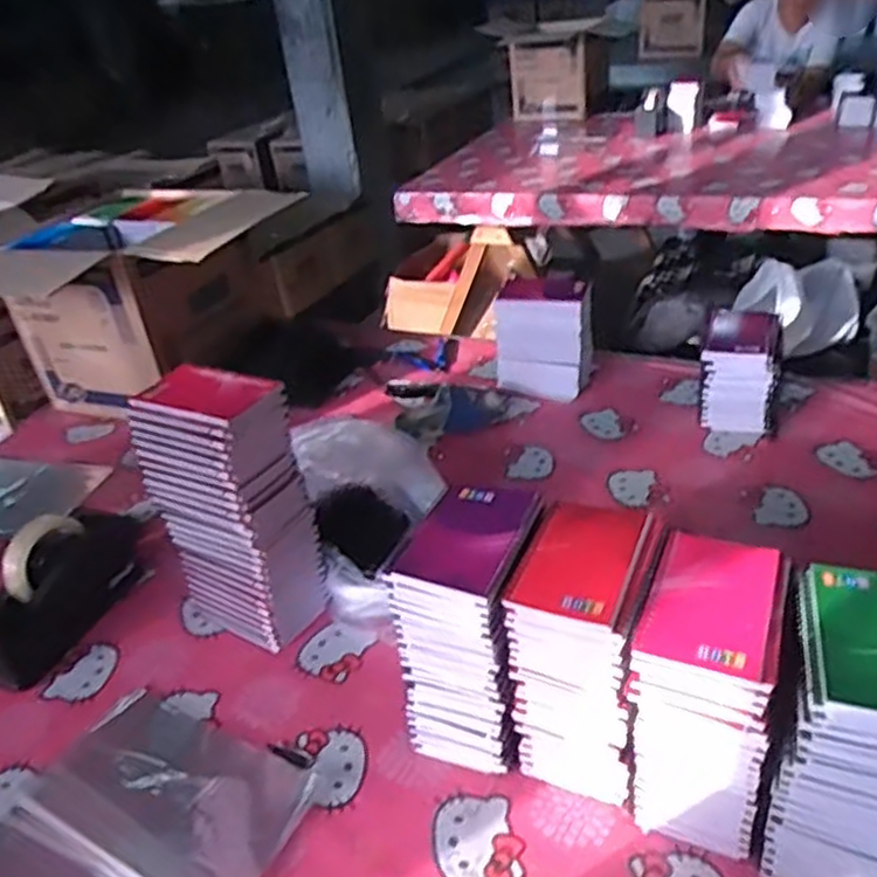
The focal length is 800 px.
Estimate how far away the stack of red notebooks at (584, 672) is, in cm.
66.6
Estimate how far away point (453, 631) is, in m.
0.653
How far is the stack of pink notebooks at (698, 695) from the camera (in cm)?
61.6
